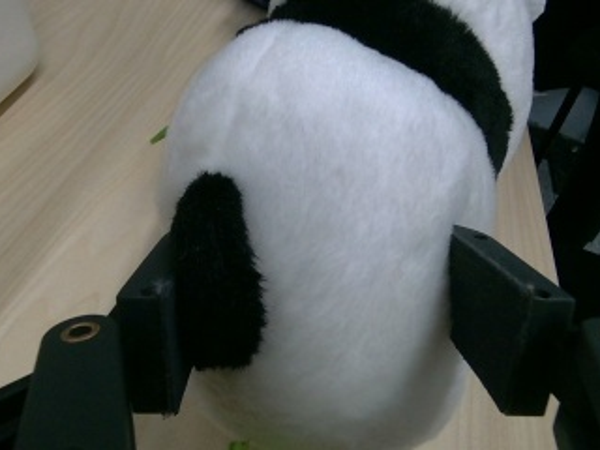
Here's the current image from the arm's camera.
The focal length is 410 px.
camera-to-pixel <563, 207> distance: 497 mm.
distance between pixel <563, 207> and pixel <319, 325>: 520 mm.
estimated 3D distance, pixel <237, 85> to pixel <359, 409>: 76 mm.
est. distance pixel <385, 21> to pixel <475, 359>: 78 mm.
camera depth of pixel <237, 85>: 87 mm.
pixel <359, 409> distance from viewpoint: 90 mm.
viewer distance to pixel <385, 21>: 96 mm.
